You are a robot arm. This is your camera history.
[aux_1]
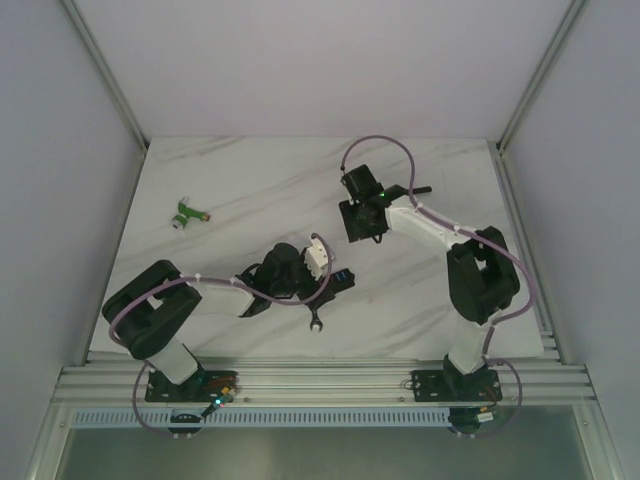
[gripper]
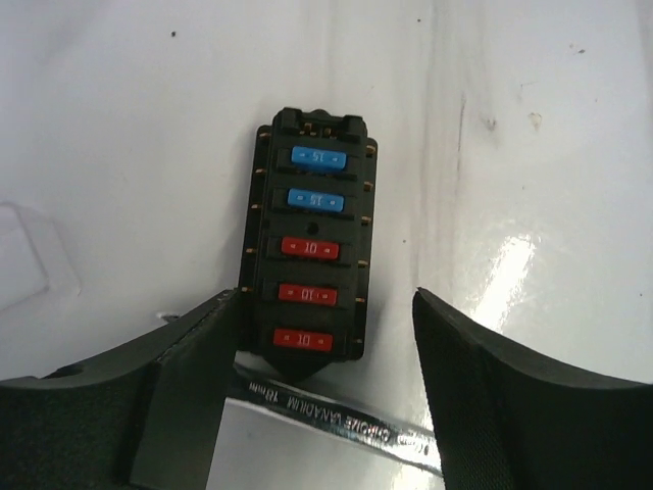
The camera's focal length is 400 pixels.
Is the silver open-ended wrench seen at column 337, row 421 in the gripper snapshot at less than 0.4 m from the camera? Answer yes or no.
Yes
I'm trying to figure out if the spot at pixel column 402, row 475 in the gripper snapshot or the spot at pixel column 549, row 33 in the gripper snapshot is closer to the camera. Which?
The spot at pixel column 402, row 475 in the gripper snapshot
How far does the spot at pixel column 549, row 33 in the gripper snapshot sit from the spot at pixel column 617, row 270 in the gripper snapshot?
0.123 m
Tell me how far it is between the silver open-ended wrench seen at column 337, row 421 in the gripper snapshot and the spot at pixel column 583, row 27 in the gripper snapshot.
0.227 m
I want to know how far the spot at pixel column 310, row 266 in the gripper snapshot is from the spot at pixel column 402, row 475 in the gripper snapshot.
0.095 m
